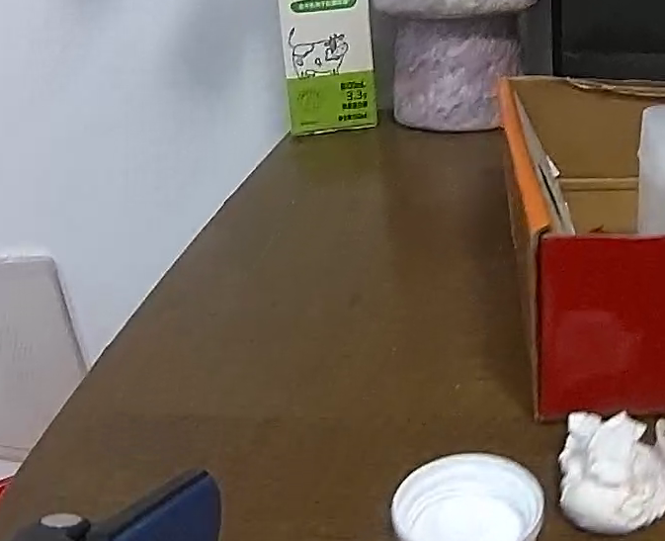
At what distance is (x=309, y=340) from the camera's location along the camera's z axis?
1.040 ft

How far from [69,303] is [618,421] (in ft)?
2.630

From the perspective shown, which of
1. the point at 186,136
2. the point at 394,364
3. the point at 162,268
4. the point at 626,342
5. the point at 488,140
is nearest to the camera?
the point at 626,342

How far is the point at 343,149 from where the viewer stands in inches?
22.17

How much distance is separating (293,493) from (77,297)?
0.716m

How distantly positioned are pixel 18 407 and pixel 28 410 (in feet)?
0.057

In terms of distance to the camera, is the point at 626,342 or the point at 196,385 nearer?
the point at 626,342

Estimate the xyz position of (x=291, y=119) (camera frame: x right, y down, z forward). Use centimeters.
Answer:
(-3.5, -12.5, 60.4)

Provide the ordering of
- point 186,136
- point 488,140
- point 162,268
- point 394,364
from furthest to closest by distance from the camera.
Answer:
point 162,268 → point 186,136 → point 488,140 → point 394,364

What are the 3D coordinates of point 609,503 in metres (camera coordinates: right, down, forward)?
(0.076, 0.066, 0.189)

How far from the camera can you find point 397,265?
37.2cm

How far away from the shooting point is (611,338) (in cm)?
22.0

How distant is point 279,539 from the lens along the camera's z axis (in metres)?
0.214

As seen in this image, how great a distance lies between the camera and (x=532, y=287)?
0.743 feet

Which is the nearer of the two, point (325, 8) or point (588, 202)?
point (588, 202)

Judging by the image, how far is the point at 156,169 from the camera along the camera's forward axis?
776 millimetres

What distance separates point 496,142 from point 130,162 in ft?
1.376

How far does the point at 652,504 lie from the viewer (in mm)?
189

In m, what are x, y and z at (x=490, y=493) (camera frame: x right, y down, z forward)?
(0.043, 0.062, 0.196)

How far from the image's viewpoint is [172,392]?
0.966 ft

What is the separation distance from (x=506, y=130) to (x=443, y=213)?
12.1cm

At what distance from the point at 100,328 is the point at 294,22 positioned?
493 mm

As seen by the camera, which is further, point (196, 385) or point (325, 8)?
point (325, 8)
